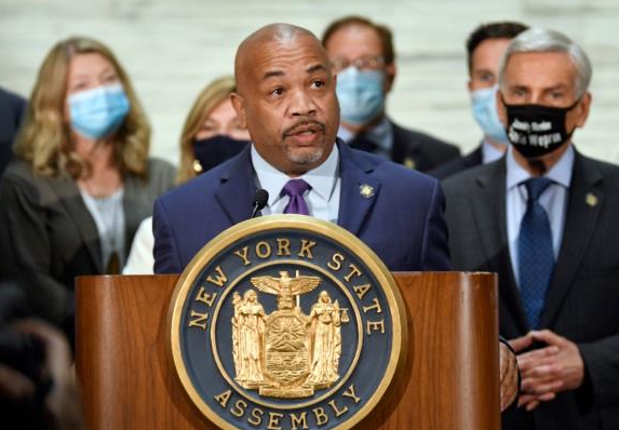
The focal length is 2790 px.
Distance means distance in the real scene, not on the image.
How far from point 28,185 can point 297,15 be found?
3388mm

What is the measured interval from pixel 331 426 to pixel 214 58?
8404mm

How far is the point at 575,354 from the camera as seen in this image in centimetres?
779

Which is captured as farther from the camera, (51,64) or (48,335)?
(51,64)

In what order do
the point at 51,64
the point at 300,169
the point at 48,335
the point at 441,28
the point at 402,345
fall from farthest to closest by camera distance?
1. the point at 441,28
2. the point at 51,64
3. the point at 300,169
4. the point at 402,345
5. the point at 48,335

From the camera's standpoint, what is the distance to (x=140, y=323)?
16.0 ft

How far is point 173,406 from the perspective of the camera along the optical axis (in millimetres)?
4828

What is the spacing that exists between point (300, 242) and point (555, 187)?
3641 mm

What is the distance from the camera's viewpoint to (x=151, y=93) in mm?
12990

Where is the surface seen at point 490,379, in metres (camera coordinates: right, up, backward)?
(0.32, -0.29, -4.88)

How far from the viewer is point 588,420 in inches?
315

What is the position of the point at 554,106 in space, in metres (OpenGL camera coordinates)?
(0.73, 0.32, -8.32)

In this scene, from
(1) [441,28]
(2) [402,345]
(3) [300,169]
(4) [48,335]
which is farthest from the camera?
(1) [441,28]

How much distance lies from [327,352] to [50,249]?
514 centimetres

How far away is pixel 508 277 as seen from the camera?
26.5 ft

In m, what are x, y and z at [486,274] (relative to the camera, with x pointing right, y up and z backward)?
(0.31, -0.11, -4.90)

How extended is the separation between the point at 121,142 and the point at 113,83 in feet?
0.78

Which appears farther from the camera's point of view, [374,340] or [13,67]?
[13,67]

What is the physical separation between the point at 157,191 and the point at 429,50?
3.09m

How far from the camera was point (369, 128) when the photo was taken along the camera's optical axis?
10.6m

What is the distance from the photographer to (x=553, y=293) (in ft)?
26.3

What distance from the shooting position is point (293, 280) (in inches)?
187

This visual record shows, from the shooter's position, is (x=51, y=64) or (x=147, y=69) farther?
(x=147, y=69)
